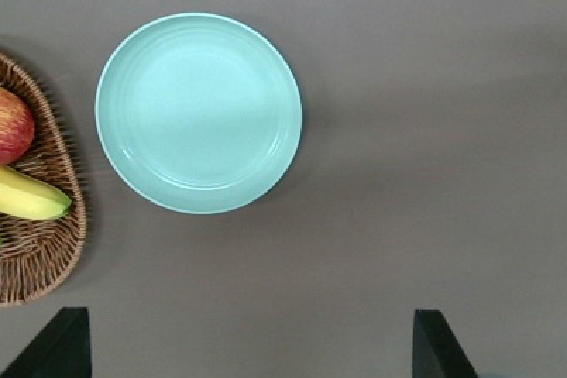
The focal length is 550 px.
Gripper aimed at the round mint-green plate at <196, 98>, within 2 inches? nope
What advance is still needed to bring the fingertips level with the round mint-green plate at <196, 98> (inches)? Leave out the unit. 15.1
